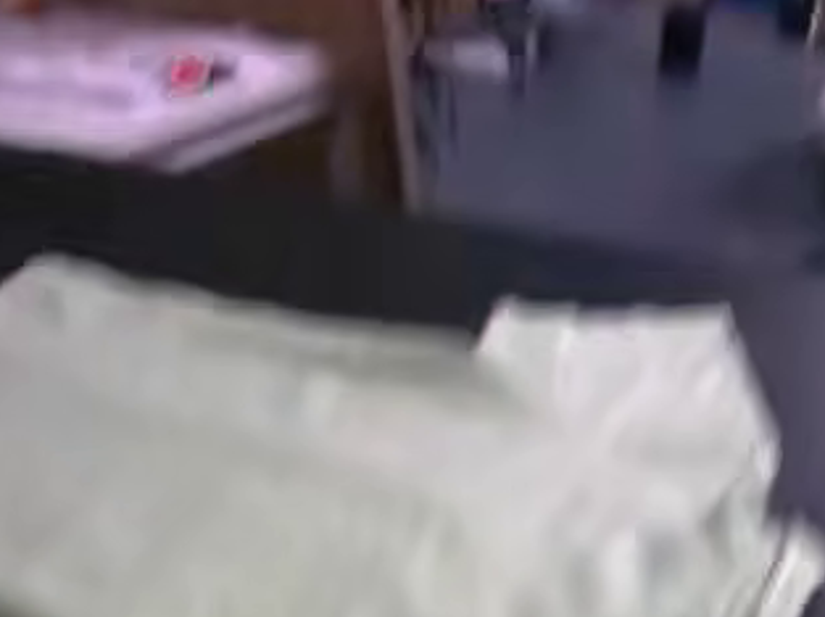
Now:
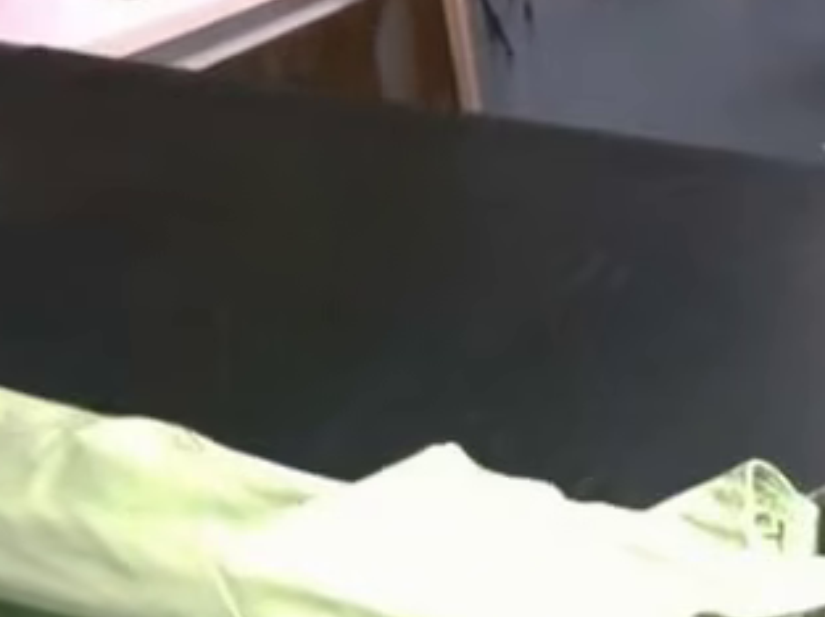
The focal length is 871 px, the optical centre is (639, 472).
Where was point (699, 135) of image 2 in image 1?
[612, 239]
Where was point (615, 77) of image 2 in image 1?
[533, 185]
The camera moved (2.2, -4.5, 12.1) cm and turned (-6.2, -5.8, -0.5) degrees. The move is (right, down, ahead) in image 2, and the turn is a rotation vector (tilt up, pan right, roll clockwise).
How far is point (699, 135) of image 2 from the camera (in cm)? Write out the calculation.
In image 1: (612, 239)
Lens distortion: small
Corrected for the turn = (612, 239) rotated by (6.2, 5.8, 0.5) degrees = (704, 134)
Disparity in x = 704 - 699 = 5 px, too small to triangulate
Estimated depth ≈ 270.5 cm
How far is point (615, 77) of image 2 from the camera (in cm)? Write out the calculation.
In image 1: (533, 185)
Lens distortion: small
Corrected for the turn = (533, 185) rotated by (6.2, 5.8, 0.5) degrees = (622, 78)
Disparity in x = 622 - 615 = 7 px, too small to triangulate
Estimated depth ≈ 310.4 cm
